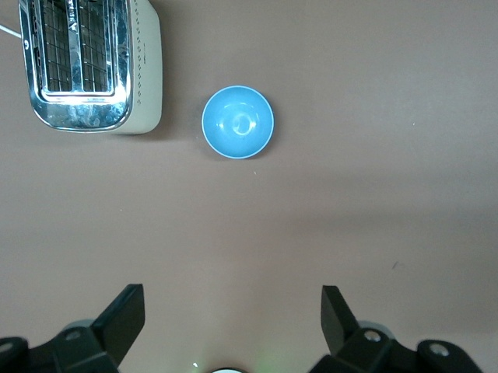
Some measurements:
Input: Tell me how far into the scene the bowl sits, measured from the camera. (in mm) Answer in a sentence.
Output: The distance from the camera to the bowl is 600 millimeters.
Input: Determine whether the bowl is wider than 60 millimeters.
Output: yes
